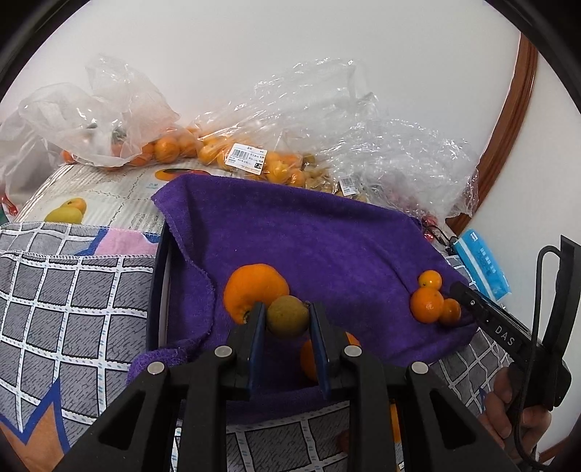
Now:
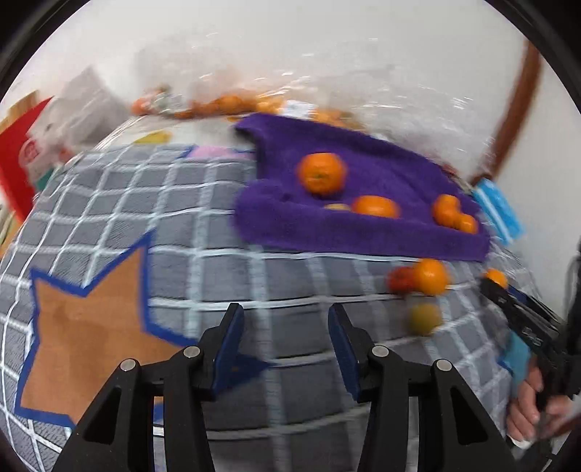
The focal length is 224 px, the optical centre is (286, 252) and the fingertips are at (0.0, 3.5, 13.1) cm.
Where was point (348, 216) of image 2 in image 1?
[289, 398]
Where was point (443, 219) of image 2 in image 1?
[424, 315]
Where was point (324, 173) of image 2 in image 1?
[249, 306]
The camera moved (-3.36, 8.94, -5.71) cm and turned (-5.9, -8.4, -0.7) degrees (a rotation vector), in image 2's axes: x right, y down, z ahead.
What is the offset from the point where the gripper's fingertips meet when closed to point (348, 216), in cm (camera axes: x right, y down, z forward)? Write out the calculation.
Same point in image 1: (289, 398)
Lens distortion: too large to triangulate
Depth ≈ 15.5 cm
Right of the camera ≈ 4.5 cm
Down from the camera ≈ -2.6 cm
Offset = (right, down, depth) − fingertips = (4.5, -2.6, 15.5) − (0.0, 3.5, 13.1) = (4.5, -6.1, 2.4) cm
Between the fingers? no
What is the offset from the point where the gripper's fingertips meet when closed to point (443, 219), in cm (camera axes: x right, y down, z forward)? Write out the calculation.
Same point in image 1: (424, 315)
Lens distortion: too large to triangulate
Depth ≈ 23.3 cm
Right of the camera ≈ 20.2 cm
Down from the camera ≈ -4.2 cm
Offset = (right, down, depth) − fingertips = (20.2, -4.2, 23.3) − (0.0, 3.5, 13.1) = (20.2, -7.7, 10.2) cm
Between the fingers? no
